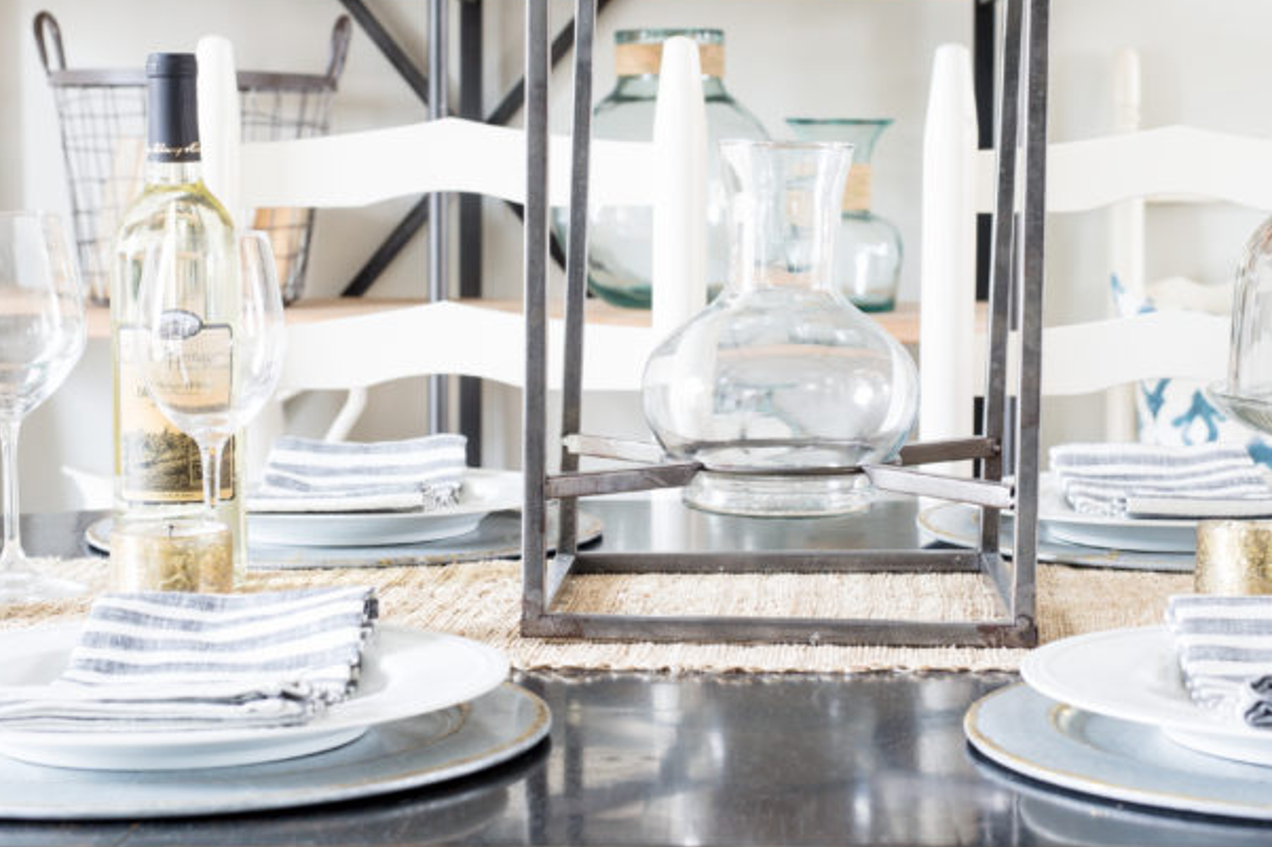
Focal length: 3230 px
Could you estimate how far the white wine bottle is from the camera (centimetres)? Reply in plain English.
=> I'd estimate 180 cm.
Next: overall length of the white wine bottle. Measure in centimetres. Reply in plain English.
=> I'd guess 26 cm.
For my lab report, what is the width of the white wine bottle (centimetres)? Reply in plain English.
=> I'd estimate 7 cm.
